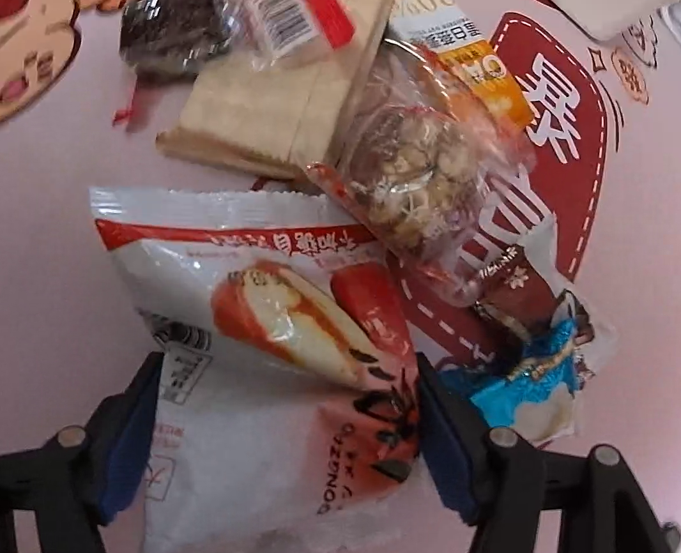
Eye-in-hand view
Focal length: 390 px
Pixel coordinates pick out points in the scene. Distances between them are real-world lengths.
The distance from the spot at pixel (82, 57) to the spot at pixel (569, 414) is 9.3 in.
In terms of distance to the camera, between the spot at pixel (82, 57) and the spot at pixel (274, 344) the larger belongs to the spot at pixel (82, 57).
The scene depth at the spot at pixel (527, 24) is 7.2 in.
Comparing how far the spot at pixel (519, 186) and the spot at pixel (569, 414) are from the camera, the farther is the spot at pixel (519, 186).
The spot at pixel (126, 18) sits 4.0 in from the camera.
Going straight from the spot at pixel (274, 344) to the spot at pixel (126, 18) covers 4.9 in.
